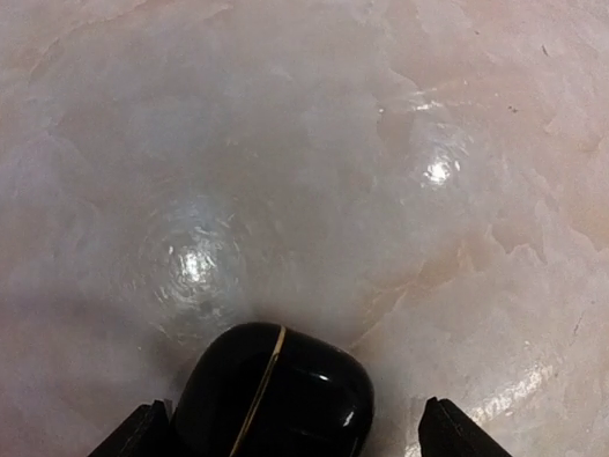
Taking depth into account, point 530,238 and the glossy black charging case seen at 272,407 are 101 millimeters apart.
As far as I can tell, the glossy black charging case seen at 272,407 is 81 millimeters from the camera.
In the depth comparison of point 586,348 and point 537,107, the closer one is point 586,348.
Taking depth into account, point 58,167 and point 586,348 are 187 millimeters apart.
The real-world distance between point 75,371 and point 128,206 is approximately 49 millimeters.
